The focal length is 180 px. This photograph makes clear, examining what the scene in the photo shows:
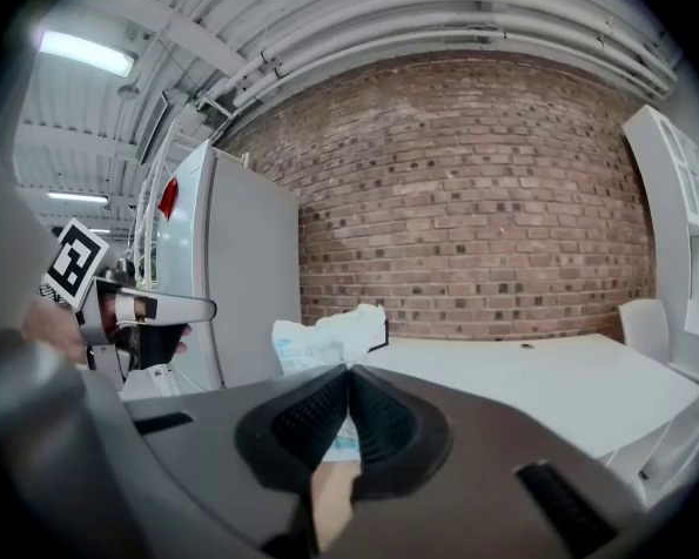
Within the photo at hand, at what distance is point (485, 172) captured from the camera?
61.5cm

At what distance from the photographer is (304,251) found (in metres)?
0.994

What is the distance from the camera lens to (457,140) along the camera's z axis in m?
0.647

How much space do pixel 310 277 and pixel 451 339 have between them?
0.787m

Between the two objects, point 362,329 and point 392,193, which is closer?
point 362,329

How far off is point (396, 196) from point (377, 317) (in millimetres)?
806

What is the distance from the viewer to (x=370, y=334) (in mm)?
117

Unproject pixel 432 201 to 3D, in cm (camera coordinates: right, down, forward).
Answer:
(37.7, -35.4, 72.1)

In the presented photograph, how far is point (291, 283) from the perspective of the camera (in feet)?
2.896

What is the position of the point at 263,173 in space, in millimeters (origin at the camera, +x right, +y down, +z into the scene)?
(-635, -788, 1124)

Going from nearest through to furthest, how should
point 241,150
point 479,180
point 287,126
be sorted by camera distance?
point 479,180, point 287,126, point 241,150

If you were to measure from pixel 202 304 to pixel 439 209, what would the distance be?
33.84 inches

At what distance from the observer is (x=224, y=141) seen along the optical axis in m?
1.396

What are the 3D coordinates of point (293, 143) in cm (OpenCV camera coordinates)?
(-38.8, -93.3, 101.4)

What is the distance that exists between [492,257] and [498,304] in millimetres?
206

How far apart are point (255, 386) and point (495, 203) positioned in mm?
955

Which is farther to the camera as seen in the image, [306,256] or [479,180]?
[306,256]

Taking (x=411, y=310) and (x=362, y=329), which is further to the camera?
(x=411, y=310)

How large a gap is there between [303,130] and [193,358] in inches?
55.32

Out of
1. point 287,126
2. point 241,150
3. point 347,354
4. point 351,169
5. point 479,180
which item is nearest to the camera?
point 347,354

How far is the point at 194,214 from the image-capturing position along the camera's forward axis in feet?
1.357

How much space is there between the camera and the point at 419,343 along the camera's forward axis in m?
0.728

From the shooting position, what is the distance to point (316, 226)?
0.958 meters
